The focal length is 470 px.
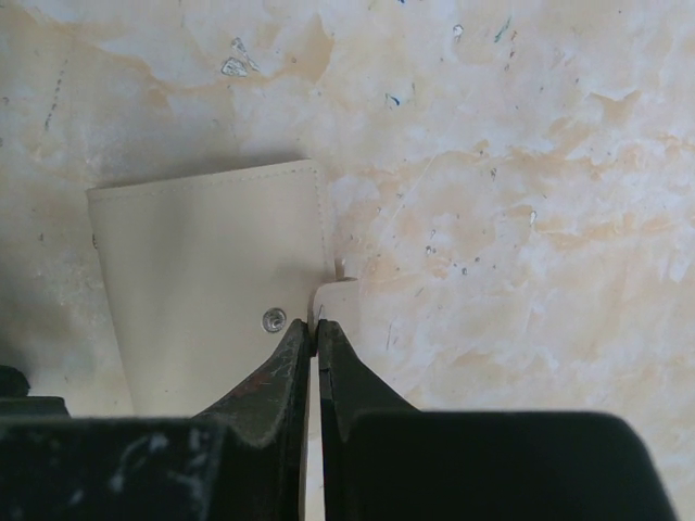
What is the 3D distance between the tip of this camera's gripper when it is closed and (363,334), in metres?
0.05

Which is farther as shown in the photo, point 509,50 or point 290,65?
point 509,50

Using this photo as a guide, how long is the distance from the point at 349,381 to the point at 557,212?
16.0 centimetres

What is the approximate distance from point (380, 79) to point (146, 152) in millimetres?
86

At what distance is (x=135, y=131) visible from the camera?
0.15 metres

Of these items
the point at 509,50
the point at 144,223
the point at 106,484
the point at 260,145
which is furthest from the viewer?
the point at 509,50

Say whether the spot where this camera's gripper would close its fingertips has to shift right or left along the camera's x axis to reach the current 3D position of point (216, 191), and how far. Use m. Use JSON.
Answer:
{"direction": "left", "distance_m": 0.031}

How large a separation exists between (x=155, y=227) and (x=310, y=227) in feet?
0.16

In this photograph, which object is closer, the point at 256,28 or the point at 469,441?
the point at 469,441

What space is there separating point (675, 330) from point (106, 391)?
0.29 meters

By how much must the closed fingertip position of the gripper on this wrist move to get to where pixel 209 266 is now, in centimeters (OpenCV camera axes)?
(-3.5, -2.0, 0.1)

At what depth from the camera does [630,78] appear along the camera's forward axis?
20.9cm

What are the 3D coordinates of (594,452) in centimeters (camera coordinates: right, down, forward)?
(1.7, 1.3, 3.3)

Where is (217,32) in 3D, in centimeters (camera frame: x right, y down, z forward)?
(-4.2, -7.3, 14.8)

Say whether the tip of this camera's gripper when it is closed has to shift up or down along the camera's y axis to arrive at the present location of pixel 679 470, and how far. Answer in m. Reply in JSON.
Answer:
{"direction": "down", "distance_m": 0.113}

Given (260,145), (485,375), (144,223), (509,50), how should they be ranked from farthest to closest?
(485,375)
(509,50)
(260,145)
(144,223)

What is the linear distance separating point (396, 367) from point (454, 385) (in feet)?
0.11

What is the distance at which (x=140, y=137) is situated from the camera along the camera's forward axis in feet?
0.49

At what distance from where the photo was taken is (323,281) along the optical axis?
0.544 ft

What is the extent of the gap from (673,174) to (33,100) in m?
0.27

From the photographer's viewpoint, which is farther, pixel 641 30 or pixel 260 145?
pixel 641 30

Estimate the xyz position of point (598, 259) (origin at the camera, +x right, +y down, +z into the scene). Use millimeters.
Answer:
(122, 0, 231)

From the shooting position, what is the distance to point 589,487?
3.1cm

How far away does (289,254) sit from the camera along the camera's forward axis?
0.16 metres

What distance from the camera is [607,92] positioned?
0.680 feet

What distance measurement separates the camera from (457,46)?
0.582ft

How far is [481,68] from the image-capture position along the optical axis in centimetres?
18.3
